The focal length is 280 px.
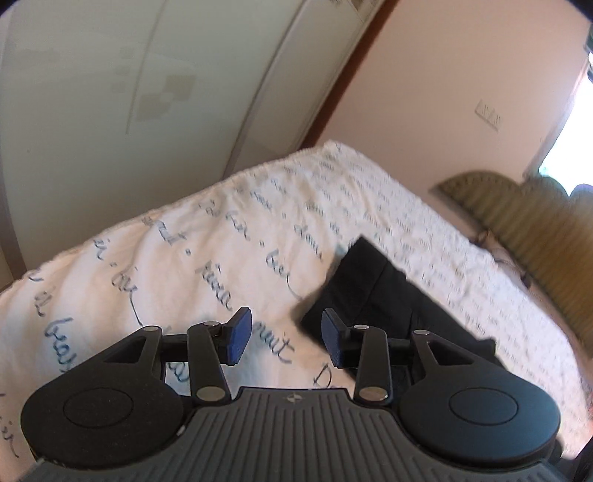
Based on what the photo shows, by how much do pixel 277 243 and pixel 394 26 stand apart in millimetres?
1614

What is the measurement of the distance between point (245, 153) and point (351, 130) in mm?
794

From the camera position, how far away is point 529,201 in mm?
1125

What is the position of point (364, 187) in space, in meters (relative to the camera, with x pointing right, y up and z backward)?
(0.145, 0.128, -0.541)

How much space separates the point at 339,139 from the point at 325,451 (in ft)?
5.529

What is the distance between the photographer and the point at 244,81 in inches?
27.03

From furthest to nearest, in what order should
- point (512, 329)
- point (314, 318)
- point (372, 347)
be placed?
point (512, 329) → point (314, 318) → point (372, 347)

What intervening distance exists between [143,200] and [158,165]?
0.333 feet

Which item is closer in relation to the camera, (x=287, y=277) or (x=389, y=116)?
(x=287, y=277)

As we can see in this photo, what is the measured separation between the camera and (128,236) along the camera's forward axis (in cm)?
20.6

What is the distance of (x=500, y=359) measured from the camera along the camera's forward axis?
35.1 cm

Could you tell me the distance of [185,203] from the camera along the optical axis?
0.282 metres

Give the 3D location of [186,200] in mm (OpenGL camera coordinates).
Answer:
(-118, 55, -289)

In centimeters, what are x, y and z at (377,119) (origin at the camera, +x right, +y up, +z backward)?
(47.8, 74.4, -140.3)

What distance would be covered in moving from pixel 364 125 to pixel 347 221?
1297mm

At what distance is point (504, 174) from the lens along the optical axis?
117.8 cm

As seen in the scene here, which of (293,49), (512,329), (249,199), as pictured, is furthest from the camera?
(293,49)

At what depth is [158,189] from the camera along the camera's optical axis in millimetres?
672

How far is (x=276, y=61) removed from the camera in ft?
2.408

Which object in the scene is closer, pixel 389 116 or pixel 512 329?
pixel 512 329

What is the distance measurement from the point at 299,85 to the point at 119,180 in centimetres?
84.0

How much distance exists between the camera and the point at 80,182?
1.374 feet

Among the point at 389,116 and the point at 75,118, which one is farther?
the point at 389,116
